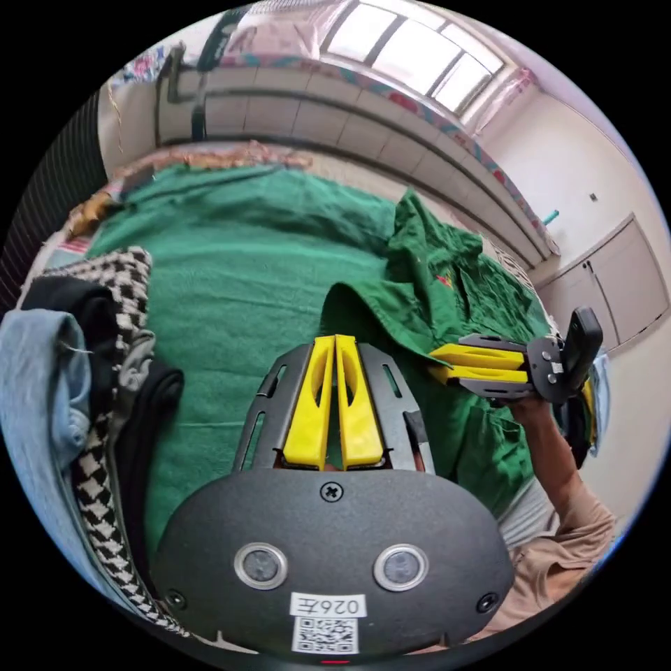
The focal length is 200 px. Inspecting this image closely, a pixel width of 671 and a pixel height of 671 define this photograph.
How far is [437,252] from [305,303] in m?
0.378

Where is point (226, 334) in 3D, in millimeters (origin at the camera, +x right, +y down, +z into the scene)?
(-159, -11, 252)

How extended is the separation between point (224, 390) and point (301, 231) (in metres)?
0.331

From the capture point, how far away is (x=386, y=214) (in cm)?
46.6

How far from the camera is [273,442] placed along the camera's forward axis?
0.064m

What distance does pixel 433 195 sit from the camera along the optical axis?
3.913ft

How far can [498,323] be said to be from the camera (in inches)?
20.67

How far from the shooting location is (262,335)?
0.887ft

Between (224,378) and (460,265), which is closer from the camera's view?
(224,378)

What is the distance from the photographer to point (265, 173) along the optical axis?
0.368 m

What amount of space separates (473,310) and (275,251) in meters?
0.507

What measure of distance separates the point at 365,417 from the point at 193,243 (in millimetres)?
398

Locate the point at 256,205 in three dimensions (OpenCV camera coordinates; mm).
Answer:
(-174, -287, 332)

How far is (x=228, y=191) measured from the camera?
31.5cm

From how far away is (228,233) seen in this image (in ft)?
1.002

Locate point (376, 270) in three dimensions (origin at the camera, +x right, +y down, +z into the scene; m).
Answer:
(0.080, -0.151, 0.398)

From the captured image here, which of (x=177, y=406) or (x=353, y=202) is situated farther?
(x=353, y=202)

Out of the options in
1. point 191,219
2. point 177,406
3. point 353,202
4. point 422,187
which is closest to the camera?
point 177,406

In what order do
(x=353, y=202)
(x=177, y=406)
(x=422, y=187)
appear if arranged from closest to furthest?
(x=177, y=406) < (x=353, y=202) < (x=422, y=187)

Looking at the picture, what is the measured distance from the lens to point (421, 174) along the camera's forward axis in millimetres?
1023

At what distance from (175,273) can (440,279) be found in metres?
0.545

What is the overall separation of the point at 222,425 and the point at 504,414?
0.645m

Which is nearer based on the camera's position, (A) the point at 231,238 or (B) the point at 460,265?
(A) the point at 231,238
